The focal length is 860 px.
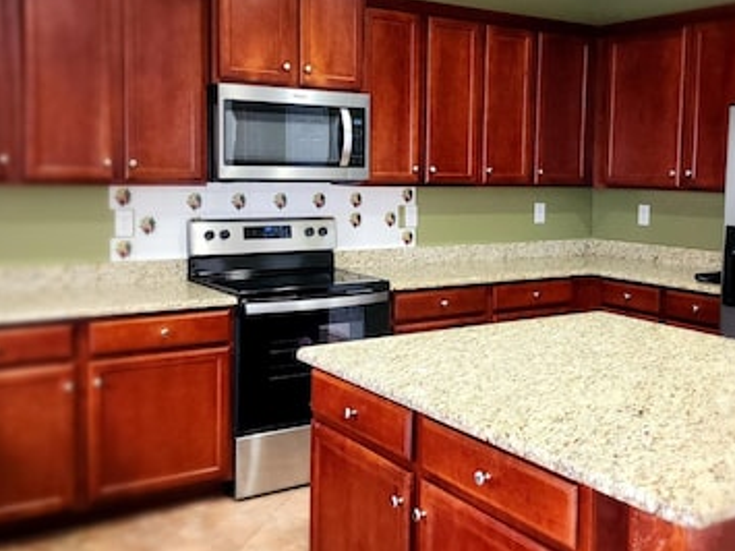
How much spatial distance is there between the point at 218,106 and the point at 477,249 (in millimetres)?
1504

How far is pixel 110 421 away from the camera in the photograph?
286 cm

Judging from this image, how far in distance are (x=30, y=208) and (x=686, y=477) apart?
7.34 ft

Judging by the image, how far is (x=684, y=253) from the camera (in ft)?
11.8

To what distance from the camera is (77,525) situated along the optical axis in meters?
2.88

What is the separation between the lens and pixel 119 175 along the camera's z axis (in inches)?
110

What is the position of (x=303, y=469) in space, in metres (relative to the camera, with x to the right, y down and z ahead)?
(-0.22, 0.69, 3.18)

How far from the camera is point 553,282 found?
3673 millimetres

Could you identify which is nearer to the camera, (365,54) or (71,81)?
(71,81)

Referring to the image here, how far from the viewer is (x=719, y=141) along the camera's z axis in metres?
3.05

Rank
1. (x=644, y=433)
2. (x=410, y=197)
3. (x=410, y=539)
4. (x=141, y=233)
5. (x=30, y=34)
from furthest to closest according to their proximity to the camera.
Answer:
1. (x=410, y=197)
2. (x=141, y=233)
3. (x=30, y=34)
4. (x=410, y=539)
5. (x=644, y=433)

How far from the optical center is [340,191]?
3595 mm

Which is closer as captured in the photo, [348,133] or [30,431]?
[30,431]

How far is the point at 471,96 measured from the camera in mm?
3690

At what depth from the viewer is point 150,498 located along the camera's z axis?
298 centimetres

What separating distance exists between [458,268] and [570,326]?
1508mm

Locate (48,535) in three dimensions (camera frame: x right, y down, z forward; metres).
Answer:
(-0.97, 0.80, 2.83)

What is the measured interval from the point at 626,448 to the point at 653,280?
2.21 m

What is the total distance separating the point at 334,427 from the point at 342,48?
170 cm

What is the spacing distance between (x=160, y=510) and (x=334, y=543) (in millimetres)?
1095

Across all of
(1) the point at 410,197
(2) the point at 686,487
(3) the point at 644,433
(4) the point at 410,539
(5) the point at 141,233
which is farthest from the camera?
(1) the point at 410,197

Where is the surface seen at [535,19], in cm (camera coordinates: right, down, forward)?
(74, -114, 374)

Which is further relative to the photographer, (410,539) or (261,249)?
(261,249)
